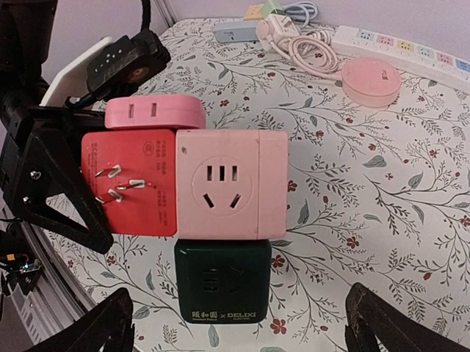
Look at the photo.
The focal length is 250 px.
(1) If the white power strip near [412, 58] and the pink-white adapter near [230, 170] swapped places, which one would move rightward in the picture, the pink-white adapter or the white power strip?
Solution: The pink-white adapter
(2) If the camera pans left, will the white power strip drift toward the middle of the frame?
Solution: No
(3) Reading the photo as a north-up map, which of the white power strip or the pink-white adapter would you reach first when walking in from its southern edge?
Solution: The pink-white adapter
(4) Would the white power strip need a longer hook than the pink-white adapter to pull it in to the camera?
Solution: Yes
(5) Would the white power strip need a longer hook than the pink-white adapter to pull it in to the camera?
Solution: Yes
